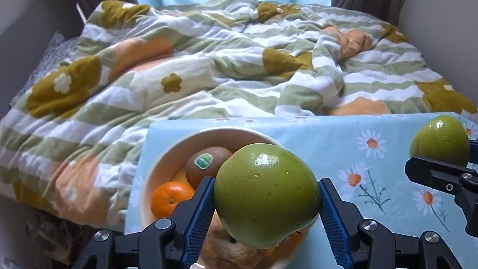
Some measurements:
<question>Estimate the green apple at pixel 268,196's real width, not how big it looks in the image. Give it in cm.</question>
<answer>Around 5.1 cm</answer>
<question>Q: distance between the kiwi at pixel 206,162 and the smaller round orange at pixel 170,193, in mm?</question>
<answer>Around 57 mm</answer>
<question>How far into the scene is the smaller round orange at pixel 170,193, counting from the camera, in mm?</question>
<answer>Around 212 mm</answer>
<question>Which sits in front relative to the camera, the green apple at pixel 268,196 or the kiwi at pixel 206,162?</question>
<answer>The green apple</answer>
